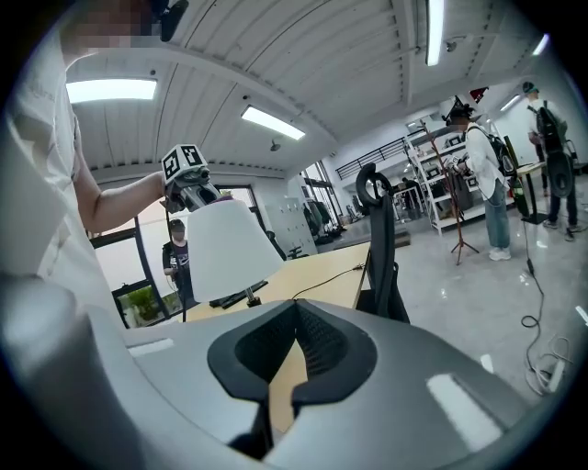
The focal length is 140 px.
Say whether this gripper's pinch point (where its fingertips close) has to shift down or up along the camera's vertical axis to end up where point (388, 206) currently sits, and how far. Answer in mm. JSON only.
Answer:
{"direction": "up", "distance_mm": 126}

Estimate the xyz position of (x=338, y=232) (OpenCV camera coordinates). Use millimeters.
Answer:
(1396, 9, 4579)

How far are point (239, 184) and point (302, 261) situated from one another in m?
2.935

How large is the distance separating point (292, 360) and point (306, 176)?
5.212 metres

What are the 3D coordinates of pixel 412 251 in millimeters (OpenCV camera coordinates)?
(1909, 311, 1917)

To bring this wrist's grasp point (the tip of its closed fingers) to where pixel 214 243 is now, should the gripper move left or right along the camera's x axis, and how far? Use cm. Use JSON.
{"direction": "left", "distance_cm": 12.9}

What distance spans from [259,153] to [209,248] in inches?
126.98

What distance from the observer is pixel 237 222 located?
23.9cm

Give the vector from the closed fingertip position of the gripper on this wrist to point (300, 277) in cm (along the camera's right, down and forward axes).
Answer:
(2.8, 20.2, 65.4)

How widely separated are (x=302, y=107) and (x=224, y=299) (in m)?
2.758

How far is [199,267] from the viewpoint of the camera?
0.660ft

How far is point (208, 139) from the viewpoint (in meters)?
1.763

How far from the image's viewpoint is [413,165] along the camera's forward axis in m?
2.253

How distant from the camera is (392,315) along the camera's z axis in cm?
45.4

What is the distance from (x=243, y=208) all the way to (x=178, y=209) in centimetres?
20.5

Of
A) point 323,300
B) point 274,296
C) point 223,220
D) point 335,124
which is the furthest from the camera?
point 335,124

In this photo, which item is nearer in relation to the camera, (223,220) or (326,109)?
(223,220)

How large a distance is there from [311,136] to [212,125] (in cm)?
208.5

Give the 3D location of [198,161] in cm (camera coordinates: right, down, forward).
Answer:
(-23.7, -17.2, 27.3)

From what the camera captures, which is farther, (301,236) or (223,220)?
(301,236)

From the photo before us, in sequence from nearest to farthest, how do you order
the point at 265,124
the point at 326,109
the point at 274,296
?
the point at 274,296 < the point at 265,124 < the point at 326,109

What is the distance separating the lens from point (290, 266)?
1078mm

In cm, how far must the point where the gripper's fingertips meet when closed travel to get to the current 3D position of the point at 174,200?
36.0

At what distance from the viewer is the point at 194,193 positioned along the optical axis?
0.883ft

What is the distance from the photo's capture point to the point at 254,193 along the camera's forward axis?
11.198ft

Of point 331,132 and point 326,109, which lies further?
point 331,132

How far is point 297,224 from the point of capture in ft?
11.228
